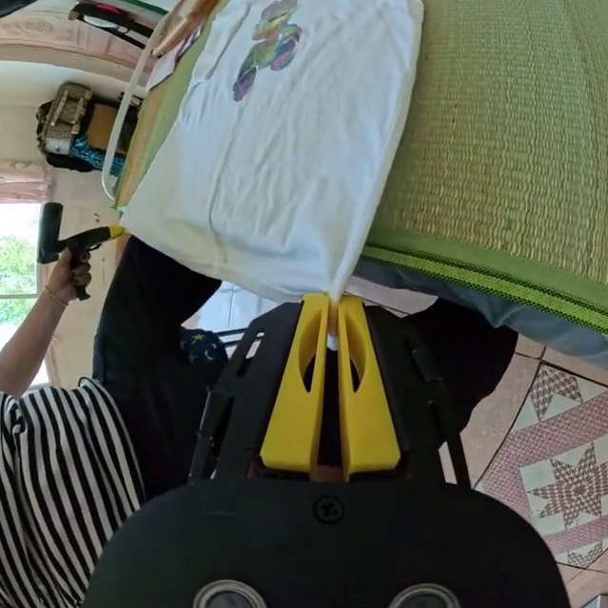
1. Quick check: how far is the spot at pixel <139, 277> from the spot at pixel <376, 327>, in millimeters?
579 mm.
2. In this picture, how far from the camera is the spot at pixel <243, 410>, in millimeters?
71 mm.
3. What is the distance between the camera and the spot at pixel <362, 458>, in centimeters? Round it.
6 cm.
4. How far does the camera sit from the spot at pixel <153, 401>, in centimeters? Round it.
33 cm.
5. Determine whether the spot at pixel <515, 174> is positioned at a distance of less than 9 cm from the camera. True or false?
False.
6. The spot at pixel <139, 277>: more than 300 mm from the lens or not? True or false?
True.
